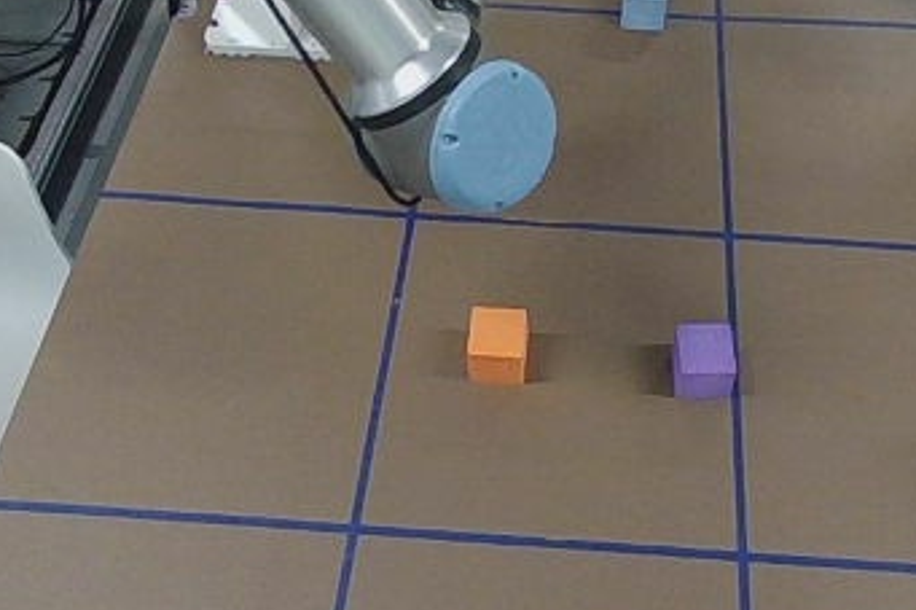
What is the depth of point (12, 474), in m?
1.053
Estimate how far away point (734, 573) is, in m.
0.991
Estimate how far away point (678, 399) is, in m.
1.101
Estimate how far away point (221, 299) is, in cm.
117.9
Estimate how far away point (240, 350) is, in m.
1.138
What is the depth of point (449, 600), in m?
0.978
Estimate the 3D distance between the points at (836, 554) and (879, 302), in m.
0.317
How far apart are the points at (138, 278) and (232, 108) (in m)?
0.284
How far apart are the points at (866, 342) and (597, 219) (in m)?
0.353
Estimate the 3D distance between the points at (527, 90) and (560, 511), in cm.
47.5
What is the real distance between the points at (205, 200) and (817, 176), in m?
0.788
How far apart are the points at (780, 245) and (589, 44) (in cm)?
42.0
